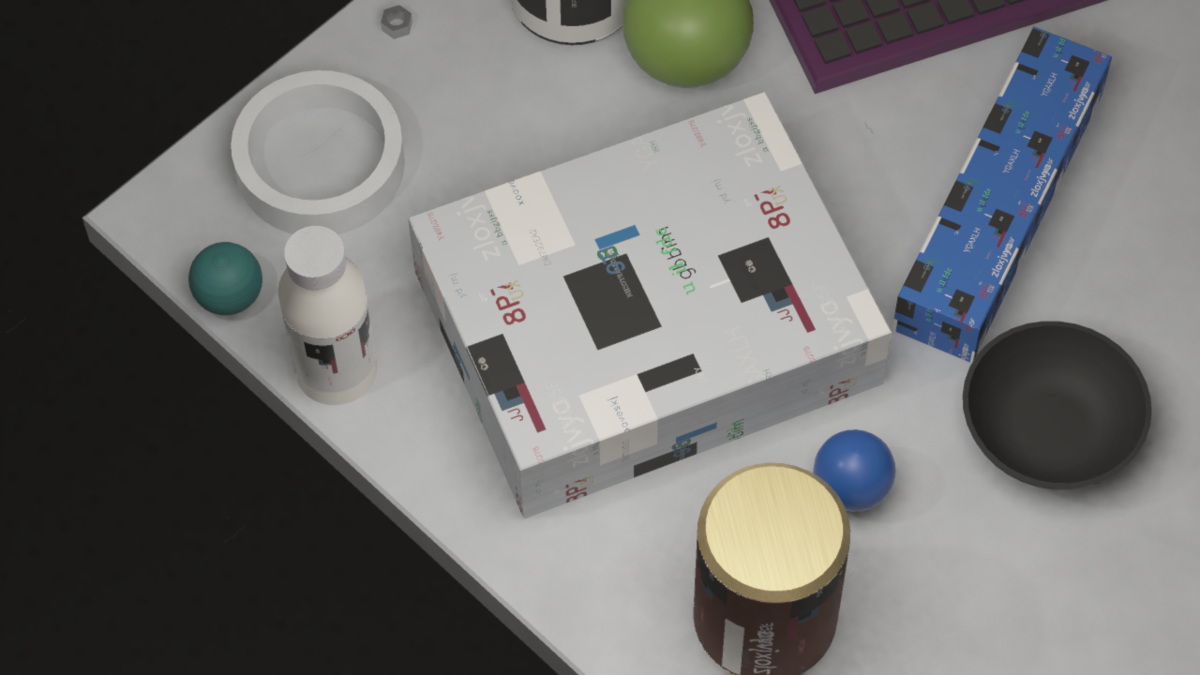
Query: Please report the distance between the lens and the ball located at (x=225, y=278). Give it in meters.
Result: 1.56
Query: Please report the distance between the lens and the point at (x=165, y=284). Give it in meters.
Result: 1.60
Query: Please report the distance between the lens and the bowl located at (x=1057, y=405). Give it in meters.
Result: 1.55
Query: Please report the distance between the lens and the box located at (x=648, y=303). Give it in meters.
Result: 1.52
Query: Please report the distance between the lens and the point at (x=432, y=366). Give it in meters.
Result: 1.57
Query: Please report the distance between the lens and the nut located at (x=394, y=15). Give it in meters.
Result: 1.68
